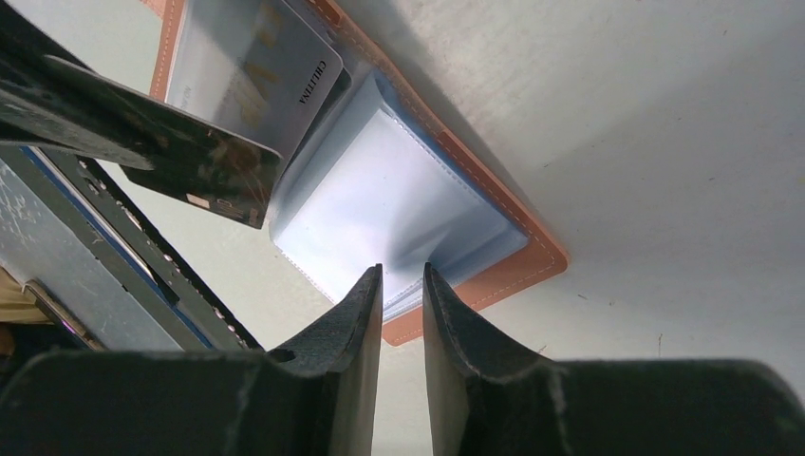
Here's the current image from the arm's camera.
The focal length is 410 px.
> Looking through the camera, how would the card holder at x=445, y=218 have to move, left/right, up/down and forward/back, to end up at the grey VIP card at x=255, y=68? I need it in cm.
Left 6 cm, up 5 cm, forward 1 cm
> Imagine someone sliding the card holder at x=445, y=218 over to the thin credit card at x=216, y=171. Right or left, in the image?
Left
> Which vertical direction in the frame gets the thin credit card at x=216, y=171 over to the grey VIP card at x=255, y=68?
Up
